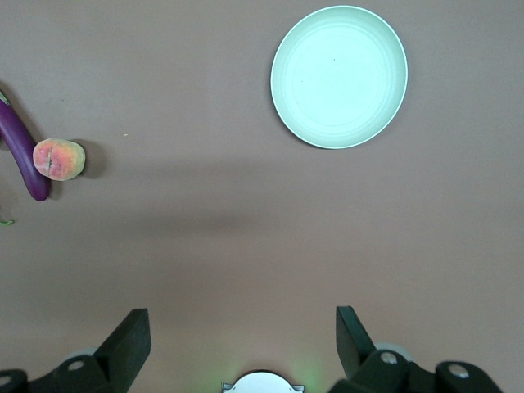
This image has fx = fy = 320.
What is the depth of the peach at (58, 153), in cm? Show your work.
True size ≈ 7.1 cm
Edge pixels: (58, 139), (58, 180)
Apparent size = 180 − 139 = 41 px
Depth = focal length × true size / apparent size = 320 × 7.1 / 41 = 55.4 cm
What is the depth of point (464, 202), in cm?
59.0
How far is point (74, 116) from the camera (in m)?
0.579
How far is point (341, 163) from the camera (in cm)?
58.1
